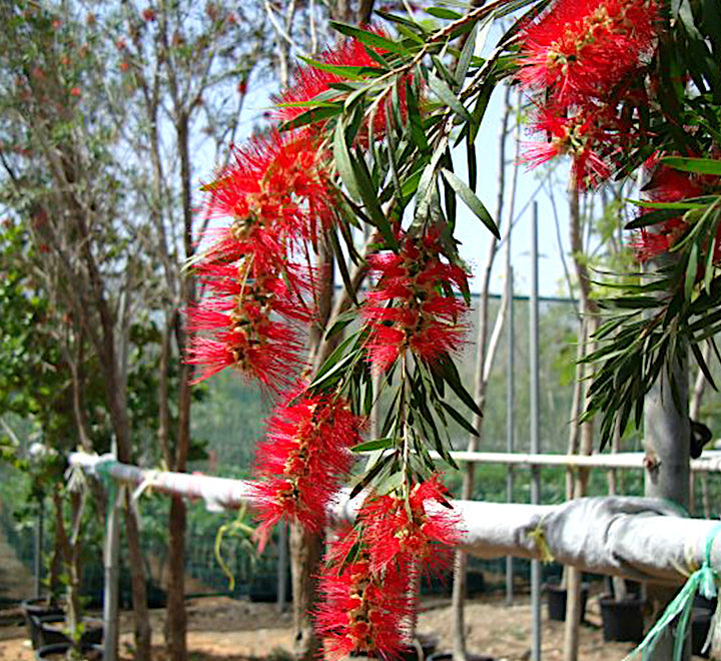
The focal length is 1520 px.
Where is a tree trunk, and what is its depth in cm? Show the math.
Pixel: (668, 465)
Endpoints: (656, 263), (659, 660)
Span in pixels = √((659 - 656)² + (660 - 263)²) = 397 px
Physical span ≈ 96.0 cm
Depth = focal length × physical span / span in pixels = 1520 × 96.0 / 397 = 367.6 cm
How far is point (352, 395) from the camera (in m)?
2.624
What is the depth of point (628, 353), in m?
3.061
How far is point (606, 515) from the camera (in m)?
3.466
